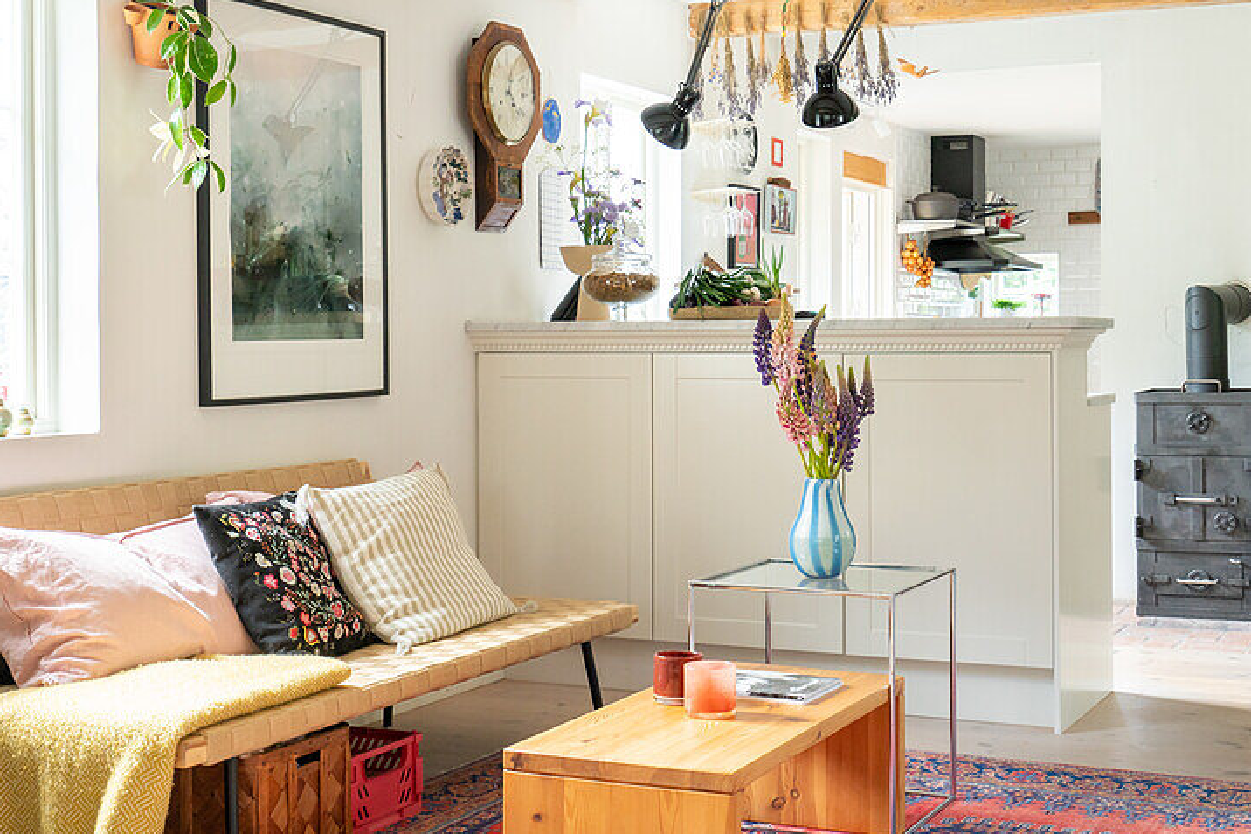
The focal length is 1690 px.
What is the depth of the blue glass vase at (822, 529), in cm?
396.3
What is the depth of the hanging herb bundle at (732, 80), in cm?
564.8
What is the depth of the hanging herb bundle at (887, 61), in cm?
563.3
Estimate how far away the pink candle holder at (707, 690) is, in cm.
340.4
